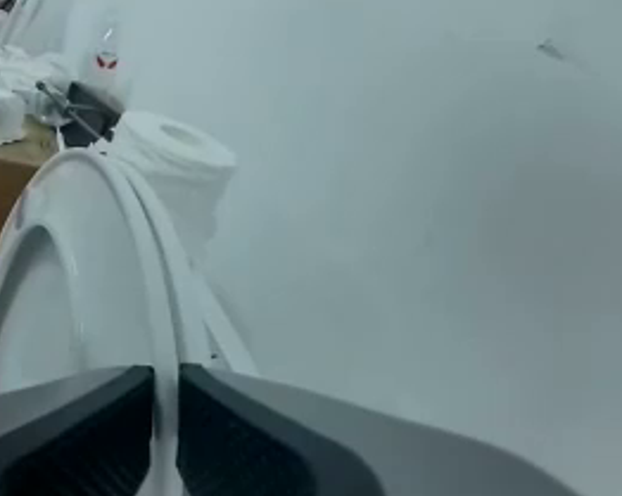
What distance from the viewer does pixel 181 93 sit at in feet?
2.113

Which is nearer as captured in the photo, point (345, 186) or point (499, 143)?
point (499, 143)

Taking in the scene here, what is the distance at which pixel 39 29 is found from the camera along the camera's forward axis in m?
0.681

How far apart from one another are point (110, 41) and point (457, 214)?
0.798m

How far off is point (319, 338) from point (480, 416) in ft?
0.596

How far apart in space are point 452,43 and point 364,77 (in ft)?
0.338

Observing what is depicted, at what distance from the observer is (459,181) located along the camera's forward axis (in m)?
0.339

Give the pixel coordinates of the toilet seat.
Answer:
[105, 266]

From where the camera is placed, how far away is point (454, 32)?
0.336 m

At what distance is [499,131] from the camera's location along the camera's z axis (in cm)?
31.7

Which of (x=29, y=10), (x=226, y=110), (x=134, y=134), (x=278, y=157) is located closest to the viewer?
(x=134, y=134)

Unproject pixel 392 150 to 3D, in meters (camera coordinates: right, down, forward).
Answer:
(0.087, -0.097, 0.379)

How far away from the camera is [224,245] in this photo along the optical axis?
1.742ft

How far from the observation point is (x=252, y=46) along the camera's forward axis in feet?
1.697

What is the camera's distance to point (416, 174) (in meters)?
0.364

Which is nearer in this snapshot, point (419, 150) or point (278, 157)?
point (419, 150)

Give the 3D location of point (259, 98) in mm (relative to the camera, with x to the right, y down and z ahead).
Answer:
(-66, -219, 504)

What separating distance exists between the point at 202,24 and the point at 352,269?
1.849 feet
